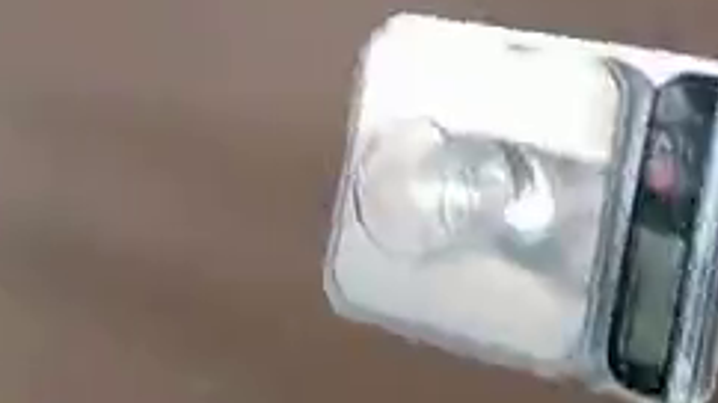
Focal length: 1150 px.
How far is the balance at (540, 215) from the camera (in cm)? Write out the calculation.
True size ≈ 14.5 cm
Edges: (516, 364), (570, 40)
Size in the image = √((570 - 516)² + (364 - 40)²) = 328 px
Distance = focal length · true size / size in the image = 1150 · 14.5 / 328 = 50.8 cm
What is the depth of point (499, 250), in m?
0.513
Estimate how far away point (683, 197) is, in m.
0.481
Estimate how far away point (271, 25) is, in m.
0.657
